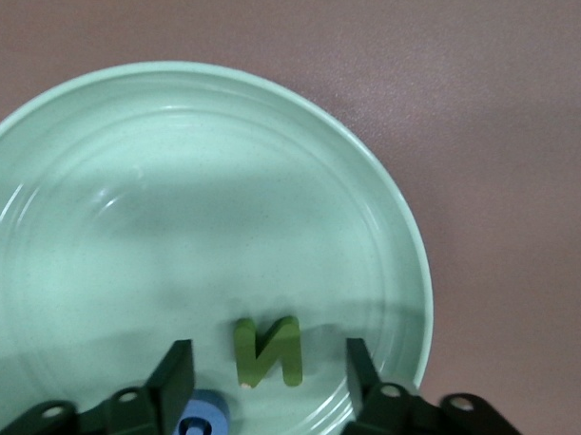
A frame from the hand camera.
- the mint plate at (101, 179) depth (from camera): 15.4 cm
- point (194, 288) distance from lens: 16.4 cm
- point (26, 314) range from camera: 16.3 cm
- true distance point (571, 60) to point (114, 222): 20.5 cm
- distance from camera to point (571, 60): 15.3 cm
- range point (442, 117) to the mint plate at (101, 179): 14.7 cm
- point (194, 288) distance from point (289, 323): 4.5 cm
